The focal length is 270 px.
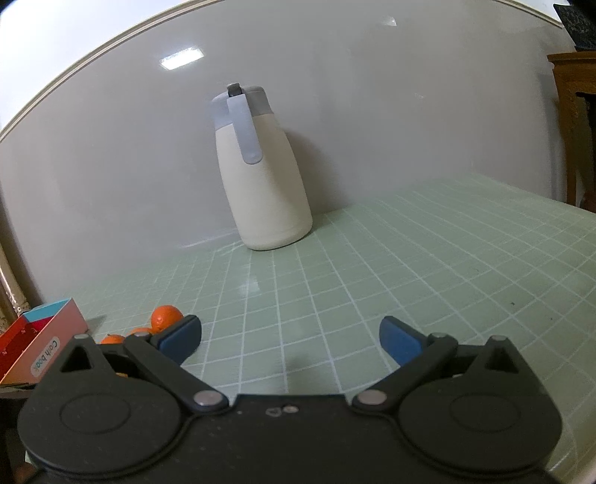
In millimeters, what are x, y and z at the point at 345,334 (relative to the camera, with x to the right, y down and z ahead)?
(45, 66, 216)

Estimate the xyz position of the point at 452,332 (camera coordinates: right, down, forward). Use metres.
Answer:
(0.121, 0.059, 0.175)

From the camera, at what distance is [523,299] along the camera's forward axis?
168 millimetres

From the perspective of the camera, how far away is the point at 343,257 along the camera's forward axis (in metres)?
0.35

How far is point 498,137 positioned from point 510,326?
618 mm

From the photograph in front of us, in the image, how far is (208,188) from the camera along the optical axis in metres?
0.53

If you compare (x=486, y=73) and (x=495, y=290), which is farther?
(x=486, y=73)

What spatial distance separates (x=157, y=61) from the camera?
0.42 metres

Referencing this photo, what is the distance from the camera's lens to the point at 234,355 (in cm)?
22.8

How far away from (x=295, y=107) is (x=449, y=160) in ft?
1.18

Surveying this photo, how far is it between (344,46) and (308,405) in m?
0.60

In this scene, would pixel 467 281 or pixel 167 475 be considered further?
pixel 467 281

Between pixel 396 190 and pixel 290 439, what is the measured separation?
0.57 m

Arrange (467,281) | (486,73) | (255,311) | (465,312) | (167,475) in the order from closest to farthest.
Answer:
1. (167,475)
2. (465,312)
3. (467,281)
4. (255,311)
5. (486,73)

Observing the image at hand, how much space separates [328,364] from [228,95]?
0.38 metres

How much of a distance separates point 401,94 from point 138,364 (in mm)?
611

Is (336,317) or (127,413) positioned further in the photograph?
(336,317)

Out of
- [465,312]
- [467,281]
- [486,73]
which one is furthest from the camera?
[486,73]

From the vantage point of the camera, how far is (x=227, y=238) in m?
0.56

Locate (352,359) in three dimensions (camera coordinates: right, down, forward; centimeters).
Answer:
(4.6, 7.7, 18.8)

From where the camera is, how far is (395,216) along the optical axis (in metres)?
0.43

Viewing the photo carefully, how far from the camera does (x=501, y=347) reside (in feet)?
0.23

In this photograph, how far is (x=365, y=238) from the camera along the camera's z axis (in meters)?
0.38
